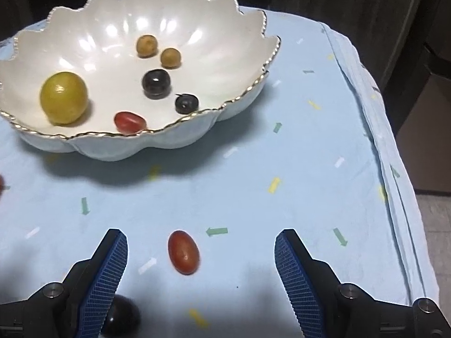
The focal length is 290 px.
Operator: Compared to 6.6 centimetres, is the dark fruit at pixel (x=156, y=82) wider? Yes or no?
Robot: no
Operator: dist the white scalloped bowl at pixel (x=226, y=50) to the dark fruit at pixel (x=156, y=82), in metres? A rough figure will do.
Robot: approx. 0.09 metres
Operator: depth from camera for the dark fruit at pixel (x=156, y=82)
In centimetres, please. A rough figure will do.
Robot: approx. 26 centimetres
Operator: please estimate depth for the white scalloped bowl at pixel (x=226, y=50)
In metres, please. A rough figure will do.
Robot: approx. 0.30 metres
